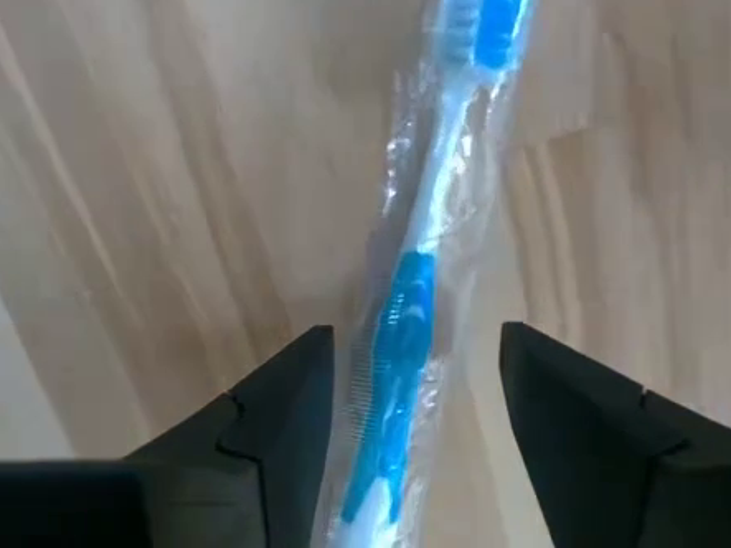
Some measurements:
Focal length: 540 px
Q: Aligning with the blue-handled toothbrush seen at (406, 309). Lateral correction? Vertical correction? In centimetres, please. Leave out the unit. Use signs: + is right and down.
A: [-0.4, -0.7]
